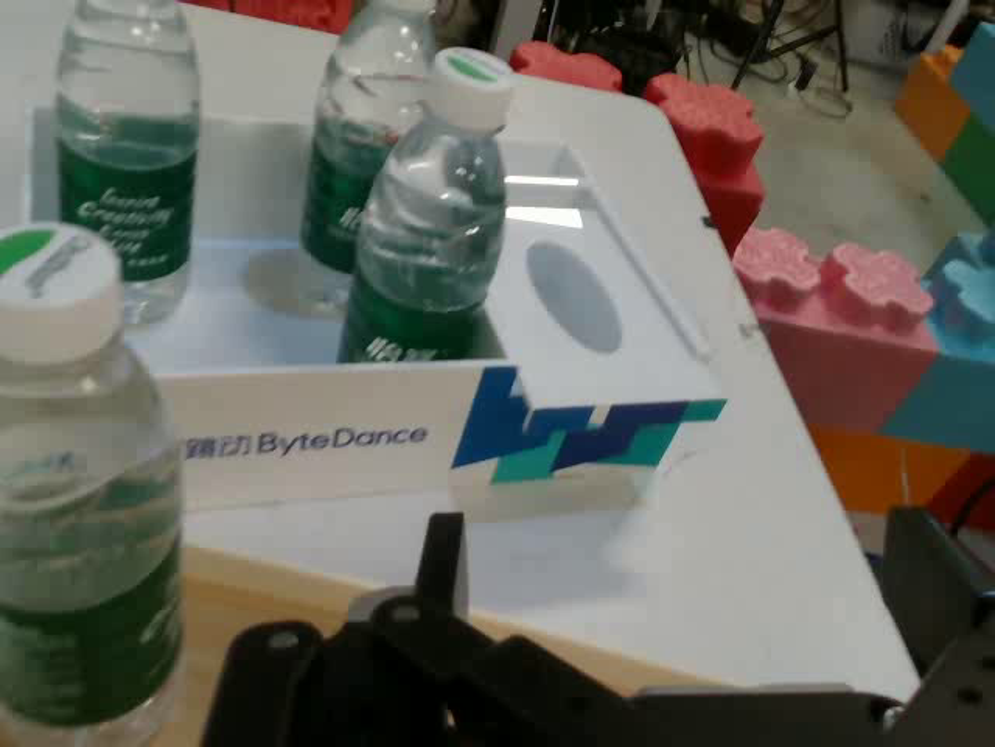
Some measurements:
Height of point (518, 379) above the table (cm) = 8
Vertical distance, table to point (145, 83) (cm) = 14
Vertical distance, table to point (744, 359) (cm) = 0
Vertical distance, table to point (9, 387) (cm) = 17
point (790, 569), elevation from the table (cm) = 0
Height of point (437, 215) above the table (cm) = 14
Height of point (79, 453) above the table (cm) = 16
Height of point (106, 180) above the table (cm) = 9
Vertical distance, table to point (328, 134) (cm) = 11
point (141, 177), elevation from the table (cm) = 10
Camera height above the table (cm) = 34
